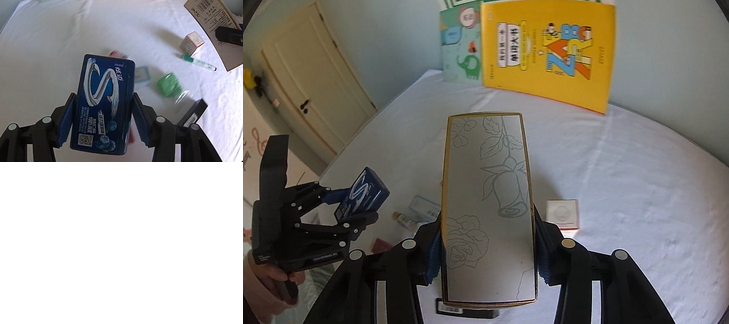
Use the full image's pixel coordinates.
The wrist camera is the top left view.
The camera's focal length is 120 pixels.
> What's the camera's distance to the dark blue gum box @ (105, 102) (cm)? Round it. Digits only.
11
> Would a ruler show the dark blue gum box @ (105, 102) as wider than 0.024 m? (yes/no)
Yes
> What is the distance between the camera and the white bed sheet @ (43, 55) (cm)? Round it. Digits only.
29
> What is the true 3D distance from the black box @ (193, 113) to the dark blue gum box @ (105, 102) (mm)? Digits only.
185
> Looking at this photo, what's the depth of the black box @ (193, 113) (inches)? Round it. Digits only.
7
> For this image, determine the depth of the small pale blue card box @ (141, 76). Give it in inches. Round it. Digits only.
9
